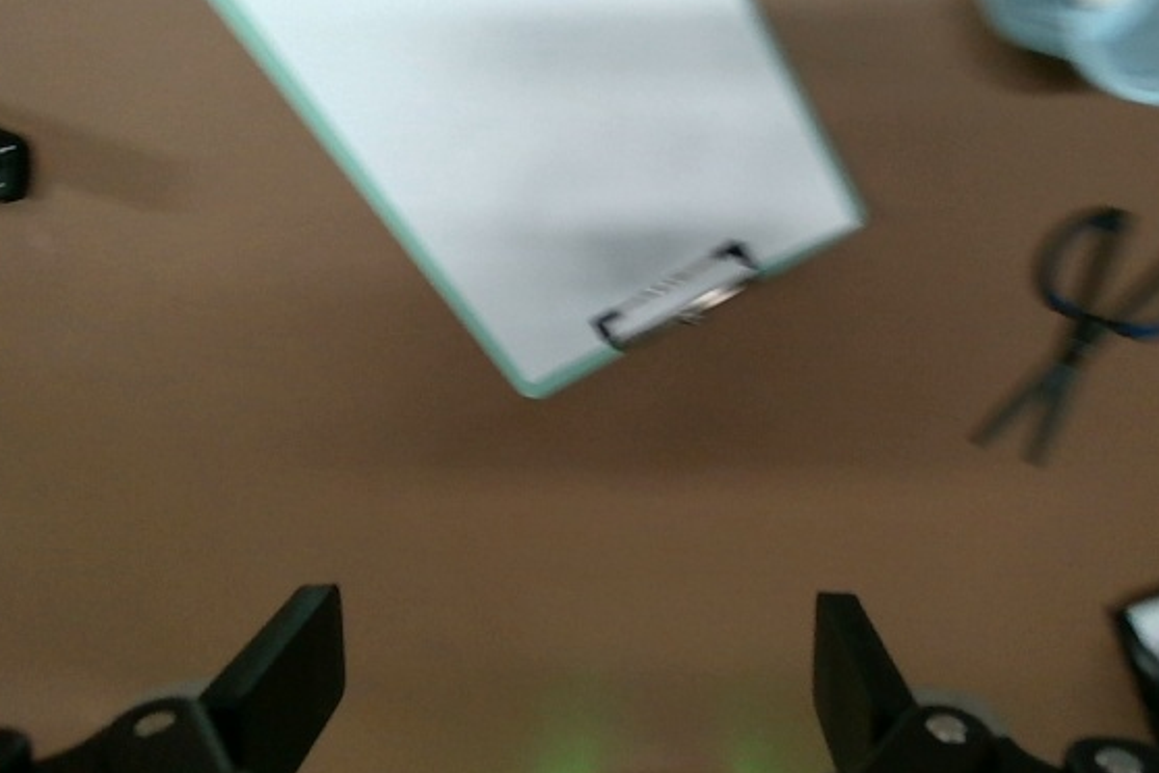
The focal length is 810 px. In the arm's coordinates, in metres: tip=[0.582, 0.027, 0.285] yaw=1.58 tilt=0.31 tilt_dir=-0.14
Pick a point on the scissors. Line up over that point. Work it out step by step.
Scissors: pixel (1099, 318)
Spot straight below the gripper: (637, 205)
Gap right in the picture ≈ 0.262 m
Gap up in the picture ≈ -0.066 m
Picture right, in the arm's axes = (cos(yaw), sin(yaw)) = (cos(1.58), sin(1.58)) = (-0.009, 1.000)
Picture up, in the arm's axes = (-sin(yaw), cos(yaw)) = (-1.000, -0.009)
Move = gap right × picture right + gap up × picture up = 0.262 × (-0.009, 1.000) + (-0.066) × (-1.000, -0.009) = (0.064, 0.263) m
Target = tip + move = (0.582, 0.027) + (0.064, 0.263) = (0.646, 0.290) m
Length of the move = √(0.064² + 0.263²) = 0.271 m
Already lined up (within 0.02 m)? 0.271 ≥ 0.02, so no
